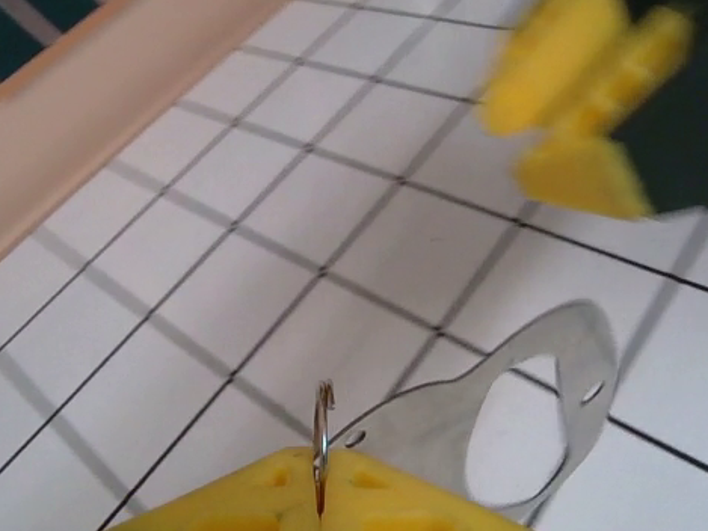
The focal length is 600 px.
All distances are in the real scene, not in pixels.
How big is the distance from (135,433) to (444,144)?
0.32m

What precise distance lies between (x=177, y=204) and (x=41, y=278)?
0.455 ft

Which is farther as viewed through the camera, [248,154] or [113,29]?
[113,29]

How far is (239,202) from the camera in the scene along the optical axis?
50.6 cm

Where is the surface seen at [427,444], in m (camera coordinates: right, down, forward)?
(0.041, 0.101, 0.342)

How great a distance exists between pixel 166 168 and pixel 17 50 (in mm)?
171

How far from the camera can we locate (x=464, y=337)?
0.38 meters

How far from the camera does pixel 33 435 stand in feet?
1.35

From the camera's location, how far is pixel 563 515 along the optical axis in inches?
11.93

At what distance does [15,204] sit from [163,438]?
333 millimetres

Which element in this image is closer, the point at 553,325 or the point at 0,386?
the point at 553,325

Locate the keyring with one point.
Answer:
[322, 450]

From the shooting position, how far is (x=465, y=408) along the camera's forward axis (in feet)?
1.14

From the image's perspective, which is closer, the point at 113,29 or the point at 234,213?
the point at 234,213

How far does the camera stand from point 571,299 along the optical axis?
375 millimetres

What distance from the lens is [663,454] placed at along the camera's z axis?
31.0 centimetres

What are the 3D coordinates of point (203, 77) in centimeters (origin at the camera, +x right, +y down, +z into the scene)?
(-16.8, -20.9, 65.0)

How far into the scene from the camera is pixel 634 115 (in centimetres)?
16.0
